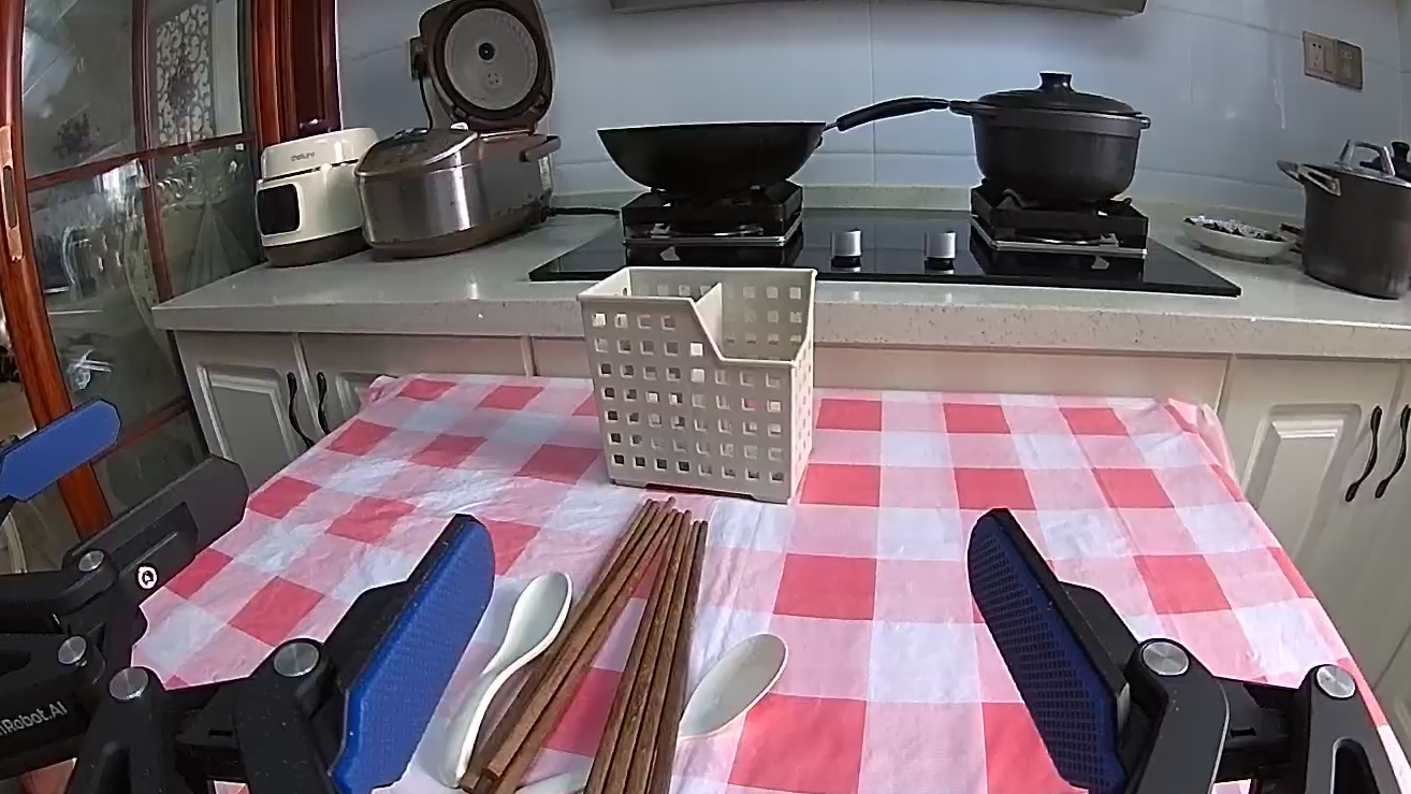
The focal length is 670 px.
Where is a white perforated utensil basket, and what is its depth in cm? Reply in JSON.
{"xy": [701, 358], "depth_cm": 43.1}
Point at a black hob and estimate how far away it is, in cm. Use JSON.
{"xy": [940, 241], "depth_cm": 66.5}
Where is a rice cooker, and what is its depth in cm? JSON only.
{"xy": [307, 192], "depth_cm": 93.8}
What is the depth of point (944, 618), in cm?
33.4
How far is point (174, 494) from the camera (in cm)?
10.8
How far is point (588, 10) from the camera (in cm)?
110.9
